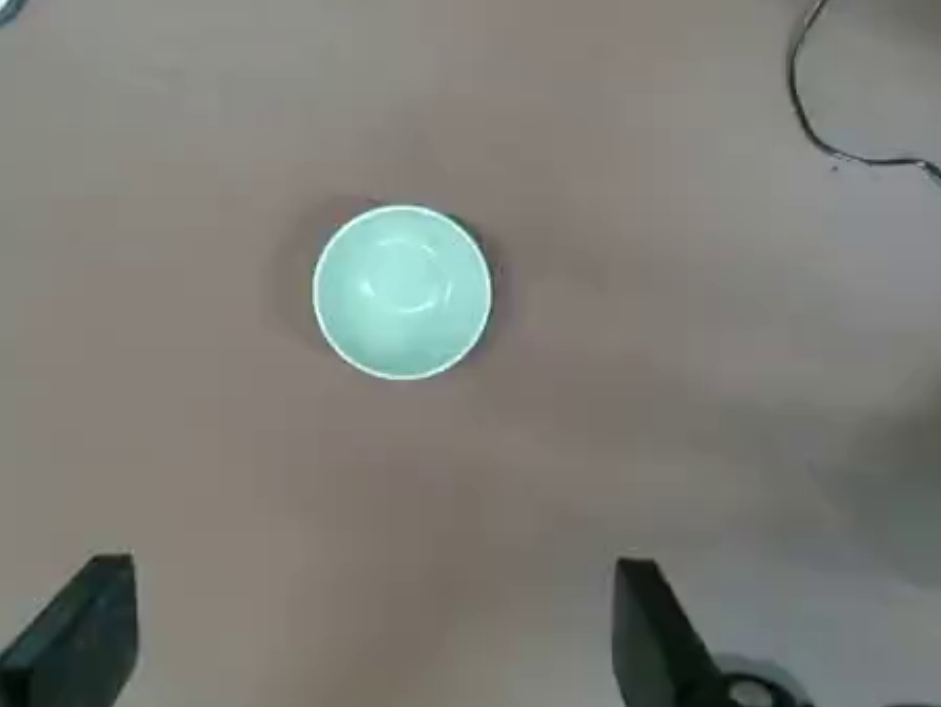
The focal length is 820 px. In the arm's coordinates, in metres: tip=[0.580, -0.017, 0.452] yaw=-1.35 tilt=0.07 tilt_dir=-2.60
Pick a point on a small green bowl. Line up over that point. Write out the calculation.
Small green bowl: pixel (403, 288)
Going straight down, the gripper lands at: (408, 261)
Error right in the picture ≈ -0.003 m
Error up in the picture ≈ -0.020 m
Picture right, in the arm's axes = (cos(yaw), sin(yaw)) = (cos(-1.35), sin(-1.35)) = (0.219, -0.976)
Picture up, in the arm's axes = (-sin(yaw), cos(yaw)) = (0.976, 0.219)
Move = error right · picture right + error up · picture up = -0.003 · (0.219, -0.976) + (-0.020) · (0.976, 0.219) = (-0.020, -0.001) m
New position = tip + move = (0.580, -0.017) + (-0.020, -0.001) = (0.560, -0.018) m
Length of the move = √((-0.020)² + (-0.001)²) = 0.02002 m
Lined up before the move (within 0.02 m)? 0.02002 ≥ 0.02, so no
